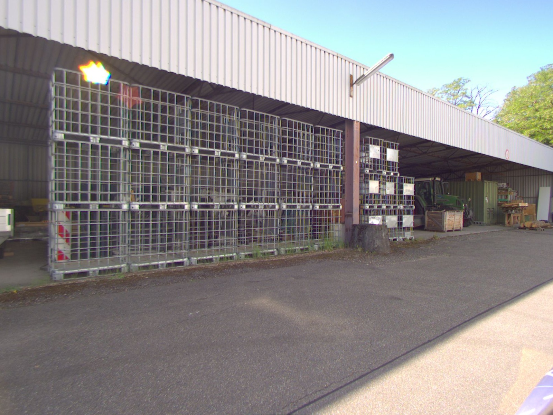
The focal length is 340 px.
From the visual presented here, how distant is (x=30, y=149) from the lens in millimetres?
17230

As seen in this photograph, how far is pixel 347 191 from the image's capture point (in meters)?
11.0

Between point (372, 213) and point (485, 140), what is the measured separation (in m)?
9.48

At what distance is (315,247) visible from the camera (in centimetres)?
959

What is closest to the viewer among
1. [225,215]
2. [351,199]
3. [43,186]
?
[225,215]

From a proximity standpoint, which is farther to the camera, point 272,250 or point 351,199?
point 351,199

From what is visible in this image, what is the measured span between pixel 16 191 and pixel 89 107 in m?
14.4

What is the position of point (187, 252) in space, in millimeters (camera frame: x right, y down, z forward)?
(-2075, 1016, 8021)

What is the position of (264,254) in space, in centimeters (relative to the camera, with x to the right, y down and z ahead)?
(-30, 112, 851)

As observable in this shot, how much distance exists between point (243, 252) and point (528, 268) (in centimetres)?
637

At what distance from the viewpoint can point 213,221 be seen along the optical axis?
862 centimetres

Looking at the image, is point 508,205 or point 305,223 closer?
point 305,223

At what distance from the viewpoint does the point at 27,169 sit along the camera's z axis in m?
17.1

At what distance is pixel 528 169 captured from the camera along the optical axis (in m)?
29.2

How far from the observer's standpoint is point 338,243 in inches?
399

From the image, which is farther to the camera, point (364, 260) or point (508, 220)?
point (508, 220)

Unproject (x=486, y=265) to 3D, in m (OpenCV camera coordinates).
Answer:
(4.93, 1.30, 7.99)

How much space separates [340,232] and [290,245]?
2.57 metres

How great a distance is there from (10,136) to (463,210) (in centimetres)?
2384

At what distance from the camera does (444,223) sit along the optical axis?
1638 cm

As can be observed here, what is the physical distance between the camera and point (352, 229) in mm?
10410

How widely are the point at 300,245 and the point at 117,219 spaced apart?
488cm

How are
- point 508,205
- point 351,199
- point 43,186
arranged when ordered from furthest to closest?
point 508,205 > point 43,186 > point 351,199
